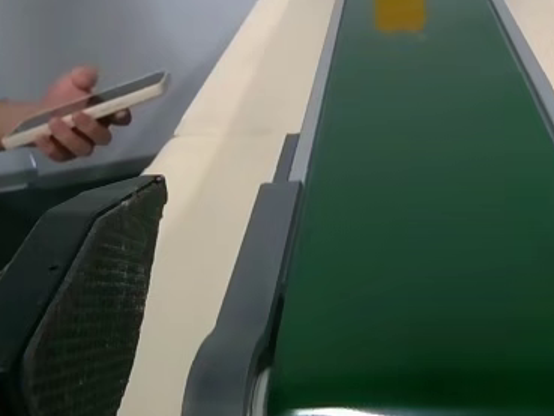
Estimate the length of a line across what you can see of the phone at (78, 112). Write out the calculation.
Real span: about 18.5 cm
Endpoints: (4, 138), (167, 82)
Span in pixels = sqrt((167 - 4)^2 + (138 - 82)^2) = 172 px
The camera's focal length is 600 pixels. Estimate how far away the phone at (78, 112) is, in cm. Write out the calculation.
Depth = focal length * real span / span in pixels = 600 * 18.5 / 172 = 64.5 cm
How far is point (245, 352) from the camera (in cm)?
11.5
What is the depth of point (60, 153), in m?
0.615
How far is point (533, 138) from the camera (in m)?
0.187
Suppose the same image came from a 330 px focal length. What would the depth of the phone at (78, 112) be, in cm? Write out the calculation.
Depth = focal length * real span / span in pixels = 330 * 18.5 / 172 = 35.5 cm
